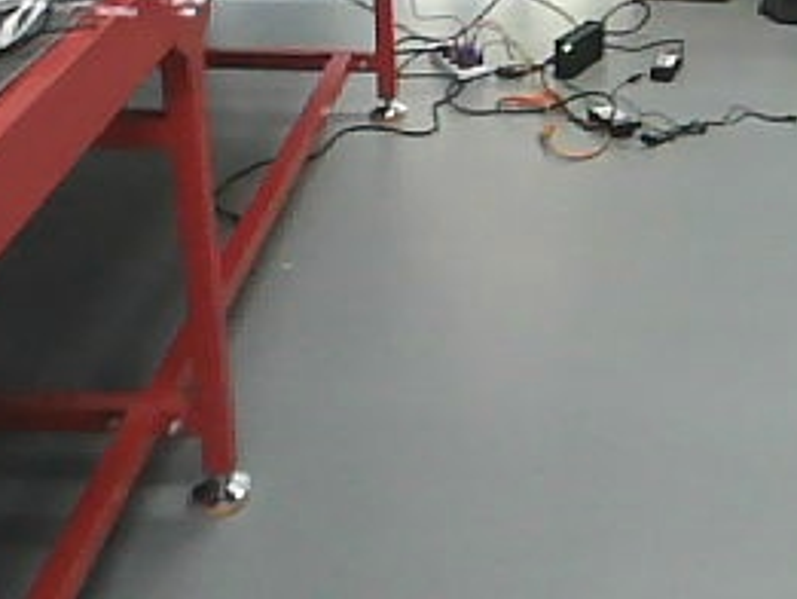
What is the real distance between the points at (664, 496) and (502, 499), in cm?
22.6
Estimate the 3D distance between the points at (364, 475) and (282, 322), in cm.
40.2
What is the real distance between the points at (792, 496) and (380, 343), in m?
0.71
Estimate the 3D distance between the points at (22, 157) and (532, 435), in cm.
103.1
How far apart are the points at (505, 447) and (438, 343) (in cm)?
31.9
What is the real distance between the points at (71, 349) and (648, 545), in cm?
105.5
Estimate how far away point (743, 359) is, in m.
2.47
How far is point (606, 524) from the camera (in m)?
2.03
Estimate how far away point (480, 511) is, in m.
2.08
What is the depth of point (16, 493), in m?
2.16
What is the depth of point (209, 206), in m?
1.90
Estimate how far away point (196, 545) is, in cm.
202.4
